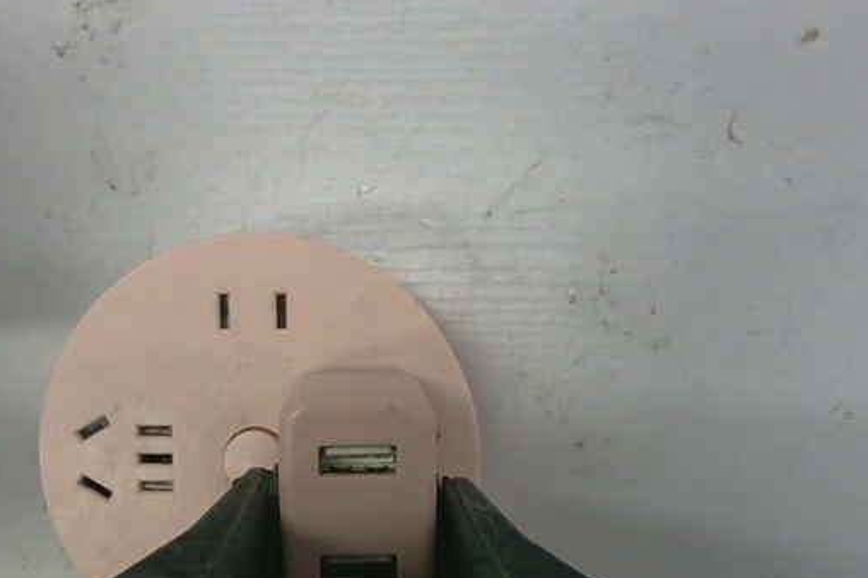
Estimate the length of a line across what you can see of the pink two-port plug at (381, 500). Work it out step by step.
True size ~ 2.7 cm
Edges: (281, 500), (436, 500)
Size in pixels = 436 - 281 = 155 px
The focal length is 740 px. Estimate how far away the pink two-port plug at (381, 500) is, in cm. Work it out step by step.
Depth = focal length * true size / size in pixels = 740 * 2.7 / 155 = 12.9 cm
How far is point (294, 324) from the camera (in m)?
0.161
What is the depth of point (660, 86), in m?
0.195
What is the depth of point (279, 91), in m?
0.218
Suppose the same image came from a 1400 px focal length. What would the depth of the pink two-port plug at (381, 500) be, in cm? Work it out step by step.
Depth = focal length * true size / size in pixels = 1400 * 2.7 / 155 = 24.4 cm
